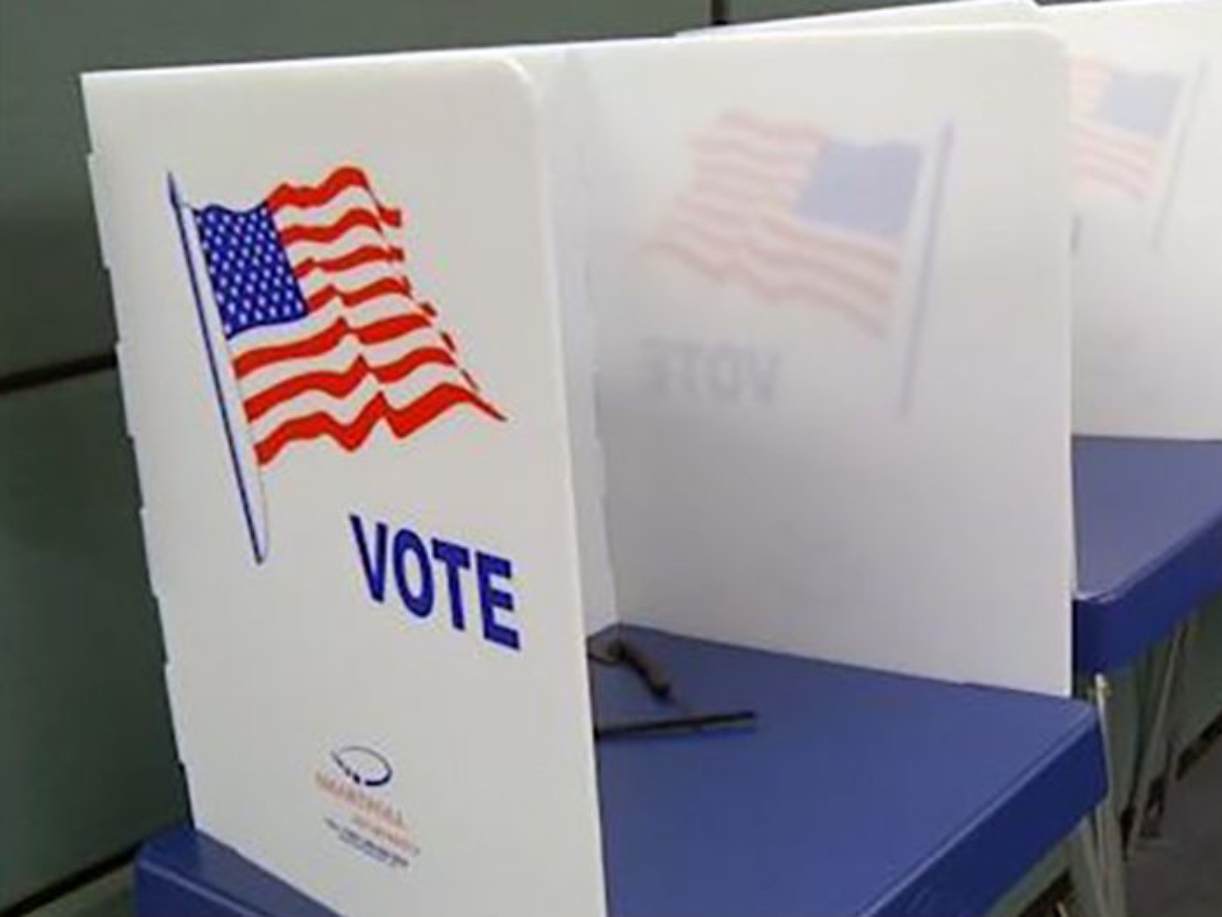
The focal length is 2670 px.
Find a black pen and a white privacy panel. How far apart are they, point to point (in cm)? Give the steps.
Black pen: at (674, 725), depth: about 192.7 cm
White privacy panel: at (840, 344), depth: about 194.7 cm
Difference in the image plane: about 30.0 cm
Depth difference = 194.7 - 192.7 = 2.0 cm
Straight-line distance = sqrt(difference in the image plane^2 + depth difference^2) = sqrt(30.0^2 + 2.0^2) = 30.1 cm
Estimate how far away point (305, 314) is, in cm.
157.2
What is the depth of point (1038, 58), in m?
1.84
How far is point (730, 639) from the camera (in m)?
2.08
